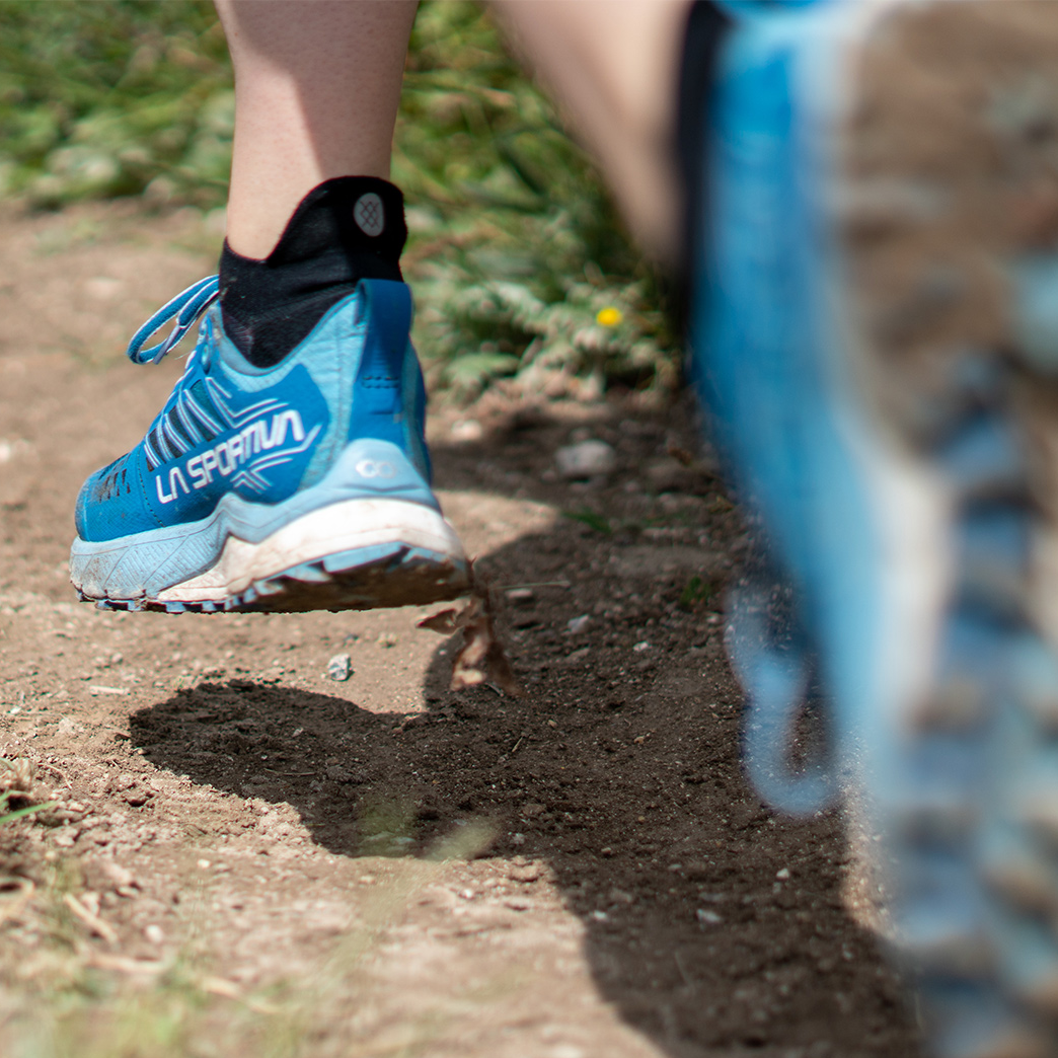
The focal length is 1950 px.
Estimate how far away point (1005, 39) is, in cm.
71.9
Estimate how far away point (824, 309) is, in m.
0.729
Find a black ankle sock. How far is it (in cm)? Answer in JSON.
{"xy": [312, 266], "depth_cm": 106.3}
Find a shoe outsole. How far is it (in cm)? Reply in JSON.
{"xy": [333, 583], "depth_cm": 100.4}
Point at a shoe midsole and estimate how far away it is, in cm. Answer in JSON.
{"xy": [319, 542], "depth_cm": 99.9}
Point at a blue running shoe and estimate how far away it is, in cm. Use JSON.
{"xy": [275, 475], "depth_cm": 104.3}
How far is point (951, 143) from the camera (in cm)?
71.3
